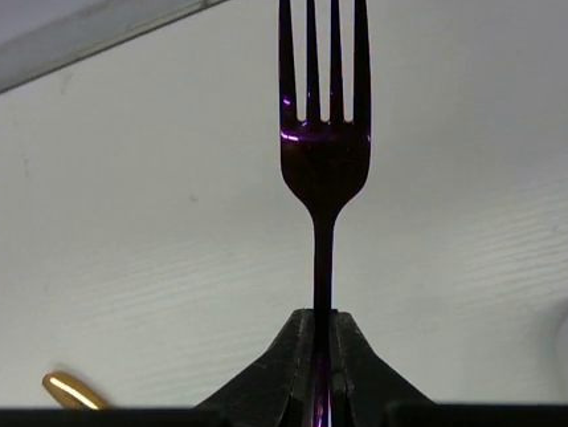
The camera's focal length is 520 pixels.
I'm trying to figure out if the purple fork at 323,159 or pixel 258,151 is closer to the camera. Which? Answer in a sentence. Answer: Pretty sure it's the purple fork at 323,159.
Along the viewing direction, how far away is pixel 362,285? Tell me briefly. Answer: About 24.3 cm.
is pixel 35,249 behind pixel 380,19 depth-wise
(yes/no) Answer: Yes
How far away does pixel 35,259 sit from the point where this was shot? Answer in a sentence. Answer: I'd estimate 29.4 cm.
From the camera's point of view, which is nearer: pixel 546,369 or pixel 33,98? Answer in a sentence. Answer: The nearer one is pixel 546,369.
Length of the straight line joining pixel 35,259 and pixel 35,249? Answer in a sentence. Answer: I'd say 0.5 cm.
How far would I have to move to get from the purple fork at 323,159 to pixel 362,285 in a straight line? Tell me briefly. Answer: Somewhere around 11.7 cm.
Can you measure pixel 33,98 to pixel 546,369? Answer in a sentence. Answer: It comes to 29.8 cm.
